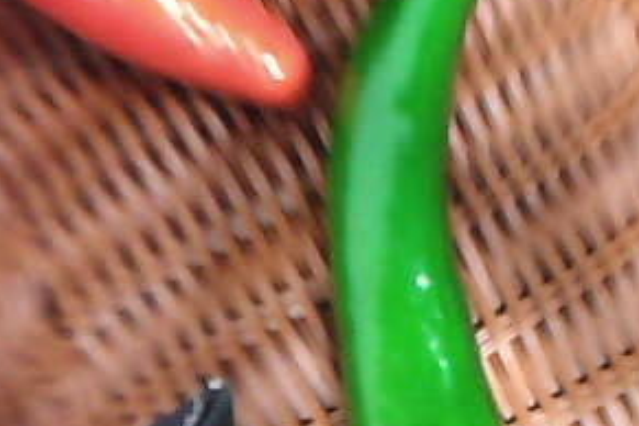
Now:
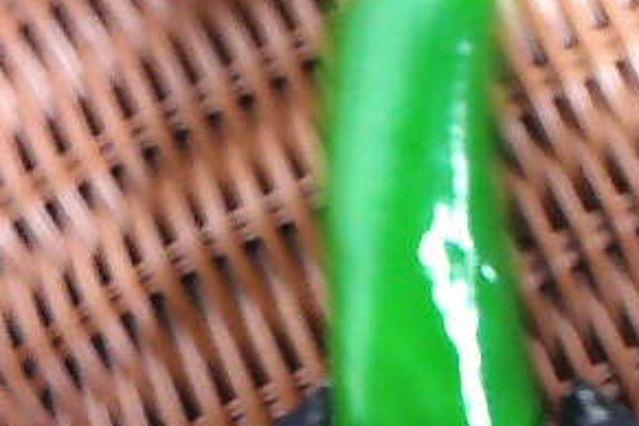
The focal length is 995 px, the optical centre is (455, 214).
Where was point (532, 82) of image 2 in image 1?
[503, 195]
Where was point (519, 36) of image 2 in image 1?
[492, 162]
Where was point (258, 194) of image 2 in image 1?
[301, 282]
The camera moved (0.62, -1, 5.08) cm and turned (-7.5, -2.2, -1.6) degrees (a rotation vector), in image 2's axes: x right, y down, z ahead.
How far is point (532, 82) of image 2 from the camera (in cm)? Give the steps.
In image 1: (503, 195)
Lens distortion: small
With the camera's turn undone = (503, 195) rotated by (7.5, 2.2, 1.6) degrees = (545, 65)
Shift in y = 65 - 82 = -17 px
Pixels from centre = 65 - 214 = -149 px
Depth = (focal length * move down - pixels from centre * move ahead) / shift = (995 * (-1) - (-149) * 5.08) / (-17) = (-995 - (-756.92)) / (-17) = -238.08 / (-17) = 14.0 cm
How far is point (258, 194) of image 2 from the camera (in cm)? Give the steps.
In image 1: (301, 282)
Lens distortion: small
With the camera's turn undone = (301, 282) rotated by (7.5, 2.2, 1.6) degrees = (340, 148)
Shift in x = 340 - 258 = 82 px
Pixels from centre = 340 - 455 = -115 px
Depth = (focal length * move right - pixels from centre * move ahead) / shift = (995 * 0.62 - (-115) * 5.08) / 82 = (616.9 - (-584.2)) / 82 = 1201.1 / 82 = 14.6 cm
